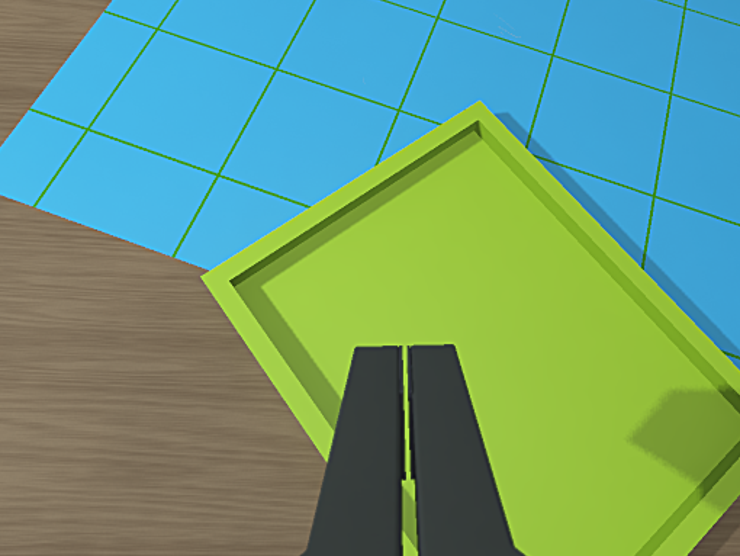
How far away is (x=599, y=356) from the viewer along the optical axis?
7.75 inches

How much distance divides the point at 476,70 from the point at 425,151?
0.06 m

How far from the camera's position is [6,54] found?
23.2 cm

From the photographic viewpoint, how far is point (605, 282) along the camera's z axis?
0.21 m

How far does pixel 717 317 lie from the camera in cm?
20.7

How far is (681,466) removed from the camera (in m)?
0.19

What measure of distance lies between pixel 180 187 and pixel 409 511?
14.9cm

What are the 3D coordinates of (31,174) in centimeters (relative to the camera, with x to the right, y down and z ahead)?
(-13.5, -4.2, 21.4)

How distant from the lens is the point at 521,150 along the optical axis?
8.45 inches

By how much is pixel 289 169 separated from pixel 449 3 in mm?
121

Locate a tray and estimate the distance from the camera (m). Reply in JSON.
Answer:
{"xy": [534, 340], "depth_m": 0.198}

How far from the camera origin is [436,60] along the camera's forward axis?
0.24m

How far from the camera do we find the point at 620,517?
180mm

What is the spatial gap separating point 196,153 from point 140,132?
0.03 metres

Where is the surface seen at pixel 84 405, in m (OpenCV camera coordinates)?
(-0.097, 0.043, 0.188)
